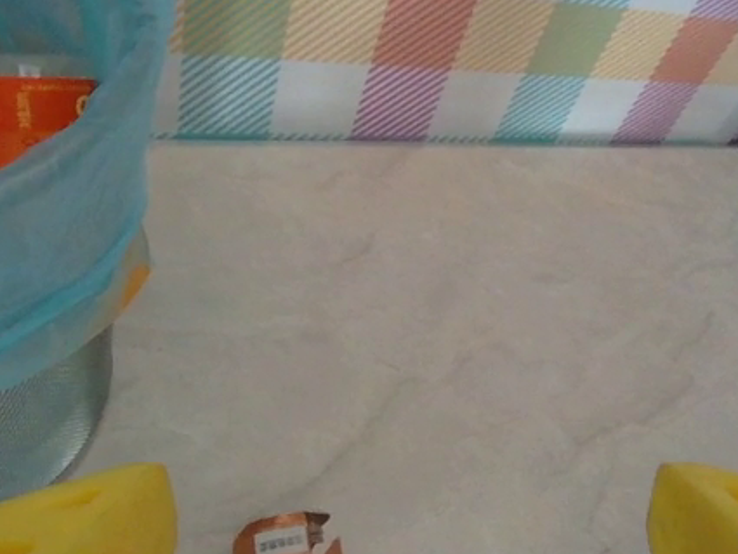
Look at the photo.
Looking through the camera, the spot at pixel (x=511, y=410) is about 538 mm away.
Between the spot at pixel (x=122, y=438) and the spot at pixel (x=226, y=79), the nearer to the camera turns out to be the spot at pixel (x=122, y=438).
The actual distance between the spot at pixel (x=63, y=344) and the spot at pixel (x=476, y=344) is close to 373 mm.
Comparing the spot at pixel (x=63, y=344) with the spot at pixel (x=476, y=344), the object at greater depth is the spot at pixel (x=476, y=344).
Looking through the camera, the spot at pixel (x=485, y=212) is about 677 mm away.
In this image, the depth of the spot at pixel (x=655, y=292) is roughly 666 mm.
